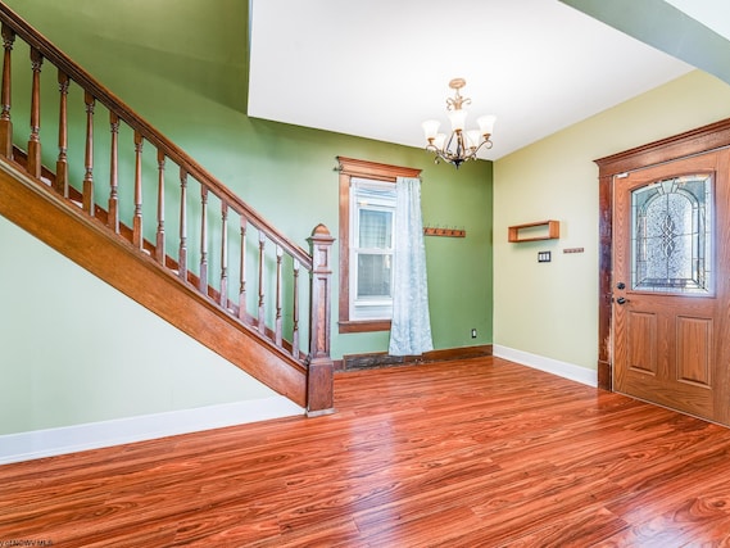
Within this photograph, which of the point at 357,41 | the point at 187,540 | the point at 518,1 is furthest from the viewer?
the point at 357,41

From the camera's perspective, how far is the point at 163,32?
11.4 ft

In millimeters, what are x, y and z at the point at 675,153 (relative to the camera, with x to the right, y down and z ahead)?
(2466, -957, 2767)

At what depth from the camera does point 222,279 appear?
2538 mm

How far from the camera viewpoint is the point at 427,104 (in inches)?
127

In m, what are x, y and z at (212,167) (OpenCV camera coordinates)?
(-1.47, -1.03, 3.57)

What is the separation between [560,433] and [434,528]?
135 centimetres

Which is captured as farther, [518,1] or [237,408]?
[237,408]

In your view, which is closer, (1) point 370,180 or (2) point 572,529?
(2) point 572,529

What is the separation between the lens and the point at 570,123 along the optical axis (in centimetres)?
360

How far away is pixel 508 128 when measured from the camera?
3691mm

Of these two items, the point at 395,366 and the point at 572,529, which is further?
the point at 395,366

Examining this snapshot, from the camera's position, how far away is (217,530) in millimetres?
1537

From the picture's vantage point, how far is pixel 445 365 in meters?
4.27

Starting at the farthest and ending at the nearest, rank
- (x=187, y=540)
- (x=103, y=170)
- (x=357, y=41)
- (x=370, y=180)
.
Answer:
(x=370, y=180) > (x=103, y=170) > (x=357, y=41) > (x=187, y=540)

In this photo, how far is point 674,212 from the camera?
281 centimetres

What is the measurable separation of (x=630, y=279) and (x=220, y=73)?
4313mm

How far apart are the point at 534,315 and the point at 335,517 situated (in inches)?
132

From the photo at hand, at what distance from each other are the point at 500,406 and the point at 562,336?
1403 mm

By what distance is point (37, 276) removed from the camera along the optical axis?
83.7 inches

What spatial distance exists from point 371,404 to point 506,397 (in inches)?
46.8

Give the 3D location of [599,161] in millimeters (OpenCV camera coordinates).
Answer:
(2212, -1062, 3309)

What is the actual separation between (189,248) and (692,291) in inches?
167
